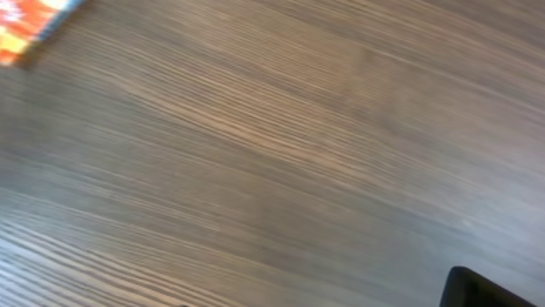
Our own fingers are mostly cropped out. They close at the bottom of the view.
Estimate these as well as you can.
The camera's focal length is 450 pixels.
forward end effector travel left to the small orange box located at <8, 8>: 22.6 centimeters
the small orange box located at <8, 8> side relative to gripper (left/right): left
